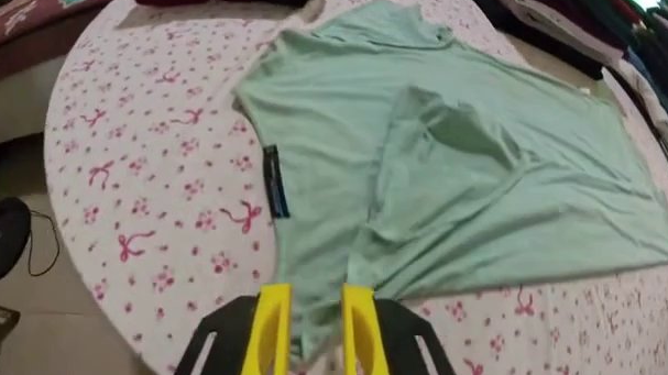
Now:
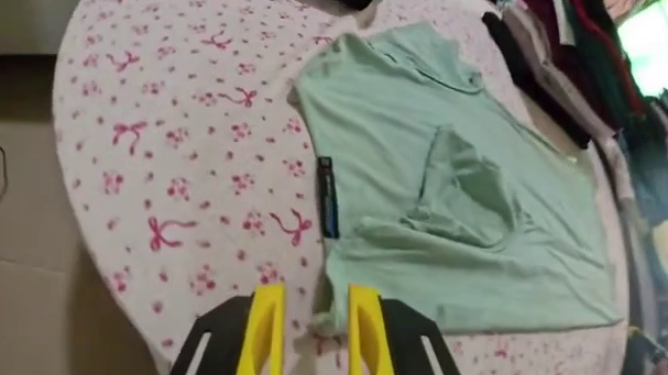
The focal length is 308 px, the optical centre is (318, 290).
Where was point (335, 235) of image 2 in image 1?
[285, 214]
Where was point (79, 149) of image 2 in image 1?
[66, 195]
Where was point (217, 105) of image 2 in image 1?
[169, 129]
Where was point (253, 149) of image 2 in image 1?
[202, 157]
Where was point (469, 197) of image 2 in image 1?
[446, 146]
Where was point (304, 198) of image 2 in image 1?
[252, 188]
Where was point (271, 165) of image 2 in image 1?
[219, 167]
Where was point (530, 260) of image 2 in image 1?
[547, 199]
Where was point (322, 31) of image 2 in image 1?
[266, 37]
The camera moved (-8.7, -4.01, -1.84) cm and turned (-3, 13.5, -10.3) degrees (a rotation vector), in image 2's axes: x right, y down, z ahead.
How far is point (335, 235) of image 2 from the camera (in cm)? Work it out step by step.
Match in image 1: (285, 214)
Lens distortion: small
Corrected for the turn = (285, 214) rotated by (3, -13.5, 10.3) degrees = (225, 181)
Parallax in x = 225 - 335 = -110 px
Pixels from centre = 225 - 318 = -93 px
Depth = (focal length * move right - pixels from centre * move ahead) / parallax = (308 * (-8.7) - (-93) * (-1.84)) / (-110) = (-2679.6 - 171.12) / (-110) = -2850.72 / (-110) = 25.9 cm
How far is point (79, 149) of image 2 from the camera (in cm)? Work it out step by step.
Match in image 1: (66, 195)
Lens distortion: too large to triangulate
Estimated depth ≈ 18.9 cm
